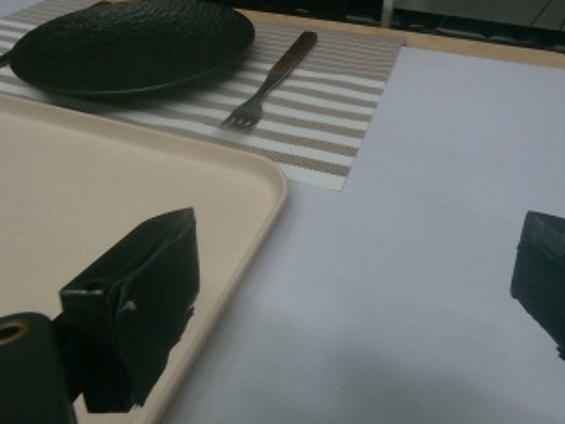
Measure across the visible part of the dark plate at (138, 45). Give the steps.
Real span ~ 20.3 cm
Edge pixels: (10, 60), (253, 33)
Span in pixels = sqrt((253 - 10)**2 + (60 - 33)**2) = 244 px
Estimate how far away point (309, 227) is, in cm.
22.1
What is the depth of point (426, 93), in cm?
33.0
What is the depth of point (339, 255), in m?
0.207
